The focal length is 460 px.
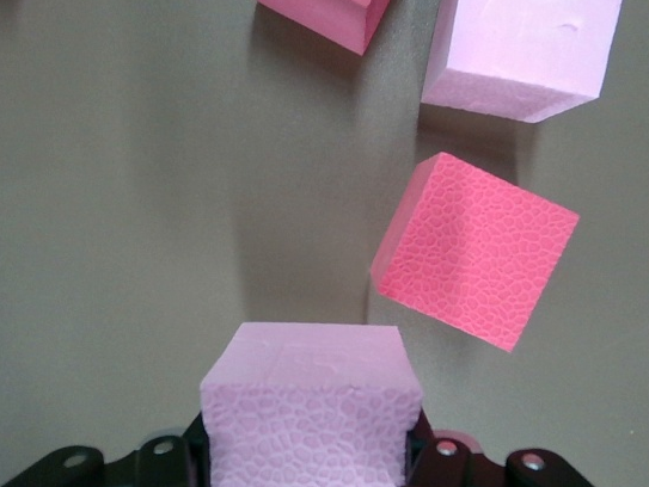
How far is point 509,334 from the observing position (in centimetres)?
17.9

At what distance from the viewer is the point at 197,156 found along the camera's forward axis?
0.784ft

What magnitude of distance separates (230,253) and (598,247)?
0.191 m

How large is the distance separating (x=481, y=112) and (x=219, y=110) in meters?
0.132

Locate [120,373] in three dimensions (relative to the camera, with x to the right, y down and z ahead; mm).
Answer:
(-110, 70, 252)

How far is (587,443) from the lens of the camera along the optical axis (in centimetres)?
24.3

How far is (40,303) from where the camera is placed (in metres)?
0.251

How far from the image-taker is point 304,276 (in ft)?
0.795

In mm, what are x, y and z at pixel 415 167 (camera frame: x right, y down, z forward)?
(46, -38, 231)

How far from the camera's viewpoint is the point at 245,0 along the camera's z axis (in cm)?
23.1

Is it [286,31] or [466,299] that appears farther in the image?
[286,31]

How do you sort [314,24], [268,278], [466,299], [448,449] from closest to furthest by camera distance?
[448,449]
[466,299]
[314,24]
[268,278]

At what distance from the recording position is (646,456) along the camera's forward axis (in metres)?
0.242

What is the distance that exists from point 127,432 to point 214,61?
20.3cm

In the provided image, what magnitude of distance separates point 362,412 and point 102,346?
0.595 feet

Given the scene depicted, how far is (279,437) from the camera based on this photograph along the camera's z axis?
0.125 metres

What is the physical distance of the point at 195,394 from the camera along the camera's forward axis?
0.252 meters

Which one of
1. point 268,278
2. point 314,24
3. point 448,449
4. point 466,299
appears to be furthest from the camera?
point 268,278

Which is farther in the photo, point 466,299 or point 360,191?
point 360,191

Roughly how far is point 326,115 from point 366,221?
0.057 m

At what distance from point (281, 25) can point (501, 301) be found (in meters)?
0.168

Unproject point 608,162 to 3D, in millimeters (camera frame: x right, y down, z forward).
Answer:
(145, -41, 229)

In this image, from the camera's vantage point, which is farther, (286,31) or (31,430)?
(31,430)
